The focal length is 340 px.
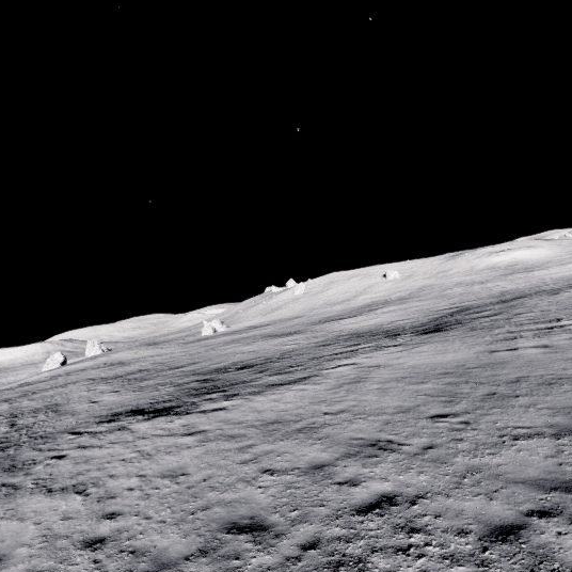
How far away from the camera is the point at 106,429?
52.5 feet

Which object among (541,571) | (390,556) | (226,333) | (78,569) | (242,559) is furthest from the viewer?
(226,333)

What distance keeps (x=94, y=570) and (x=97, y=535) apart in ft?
4.23

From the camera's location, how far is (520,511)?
580 cm

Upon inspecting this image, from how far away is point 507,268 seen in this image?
6528cm

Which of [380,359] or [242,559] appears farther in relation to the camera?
[380,359]

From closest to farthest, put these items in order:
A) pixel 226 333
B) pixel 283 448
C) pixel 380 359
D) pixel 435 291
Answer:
pixel 283 448 < pixel 380 359 < pixel 435 291 < pixel 226 333

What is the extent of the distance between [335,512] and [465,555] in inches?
90.7

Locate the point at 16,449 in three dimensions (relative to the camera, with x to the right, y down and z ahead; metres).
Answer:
(-12.89, 7.89, 15.35)

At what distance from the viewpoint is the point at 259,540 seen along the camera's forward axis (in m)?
6.15

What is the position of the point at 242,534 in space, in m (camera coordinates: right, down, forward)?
(-0.85, 4.81, 6.41)

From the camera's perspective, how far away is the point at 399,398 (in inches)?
490

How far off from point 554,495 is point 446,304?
126ft

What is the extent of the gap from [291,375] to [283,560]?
14614 mm

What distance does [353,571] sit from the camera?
5113 mm

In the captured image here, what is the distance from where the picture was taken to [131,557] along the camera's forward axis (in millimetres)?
6267

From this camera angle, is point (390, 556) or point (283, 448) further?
point (283, 448)

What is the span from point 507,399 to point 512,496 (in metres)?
5.08

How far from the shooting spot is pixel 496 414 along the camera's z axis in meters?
9.66

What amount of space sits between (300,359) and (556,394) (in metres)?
16.6

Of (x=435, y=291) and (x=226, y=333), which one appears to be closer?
(x=435, y=291)

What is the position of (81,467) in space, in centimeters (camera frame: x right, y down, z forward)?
(-723, 647, 1146)

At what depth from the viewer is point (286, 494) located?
7.53 metres
